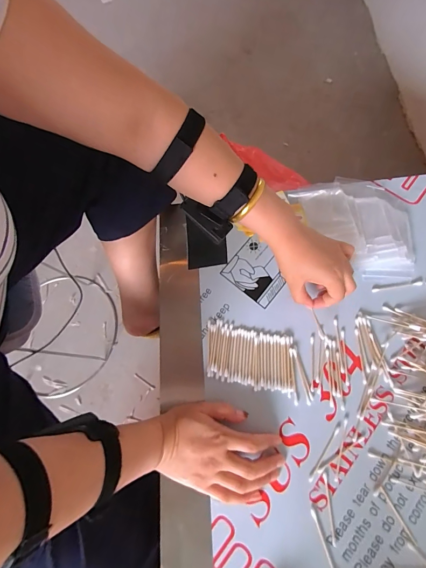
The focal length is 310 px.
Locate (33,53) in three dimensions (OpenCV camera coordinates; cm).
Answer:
(-11.6, -15.0, 19.4)

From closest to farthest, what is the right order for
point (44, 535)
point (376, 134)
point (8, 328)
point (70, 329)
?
point (44, 535), point (8, 328), point (70, 329), point (376, 134)

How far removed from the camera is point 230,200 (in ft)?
1.12

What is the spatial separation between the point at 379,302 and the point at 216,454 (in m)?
0.30

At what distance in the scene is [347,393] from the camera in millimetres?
414

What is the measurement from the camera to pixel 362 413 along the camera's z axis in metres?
0.40

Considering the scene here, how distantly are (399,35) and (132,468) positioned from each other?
5.579ft

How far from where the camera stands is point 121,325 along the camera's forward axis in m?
0.97

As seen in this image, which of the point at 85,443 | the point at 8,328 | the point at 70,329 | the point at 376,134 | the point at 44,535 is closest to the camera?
the point at 44,535

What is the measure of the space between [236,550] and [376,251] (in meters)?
0.42

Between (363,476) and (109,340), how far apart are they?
74.8 cm

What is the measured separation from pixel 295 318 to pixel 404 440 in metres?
0.19

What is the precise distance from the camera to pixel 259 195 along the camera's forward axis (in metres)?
0.35

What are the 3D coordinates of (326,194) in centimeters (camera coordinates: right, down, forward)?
(18.7, -14.8, 48.5)

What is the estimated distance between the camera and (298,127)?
1.16m

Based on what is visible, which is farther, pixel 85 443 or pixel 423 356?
pixel 423 356

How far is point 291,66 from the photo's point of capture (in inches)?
47.58

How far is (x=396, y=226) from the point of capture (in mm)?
454

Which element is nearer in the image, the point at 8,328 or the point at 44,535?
the point at 44,535

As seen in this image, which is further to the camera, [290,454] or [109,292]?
[109,292]

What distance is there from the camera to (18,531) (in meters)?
0.23

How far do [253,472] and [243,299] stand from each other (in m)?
0.21

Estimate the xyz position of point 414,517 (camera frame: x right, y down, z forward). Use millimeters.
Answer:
(236, 270, 372)
